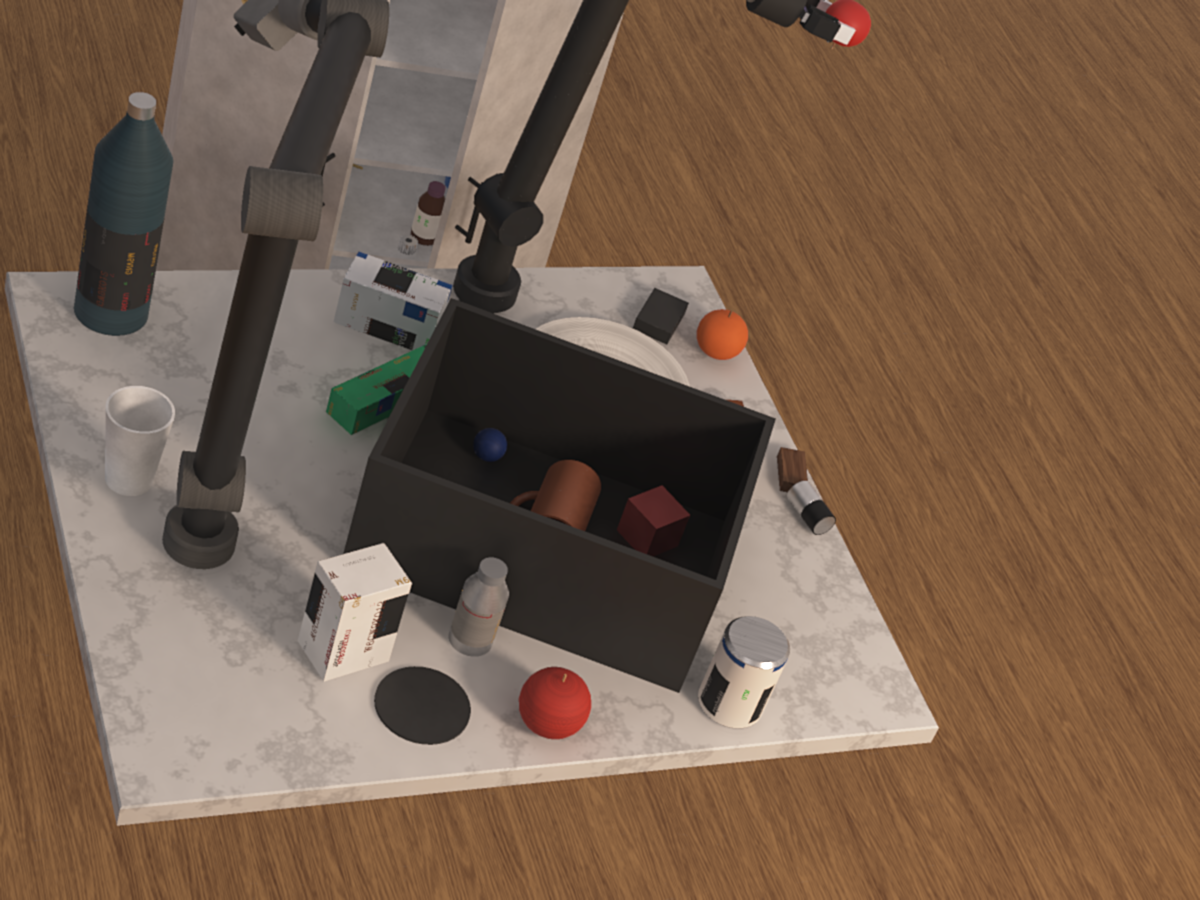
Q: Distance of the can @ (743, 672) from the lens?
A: 2.47 m
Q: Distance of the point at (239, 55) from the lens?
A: 3.61 m
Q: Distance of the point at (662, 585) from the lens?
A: 2.45 m
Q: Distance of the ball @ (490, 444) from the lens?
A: 2.71 m
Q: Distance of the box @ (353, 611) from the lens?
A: 2.37 m
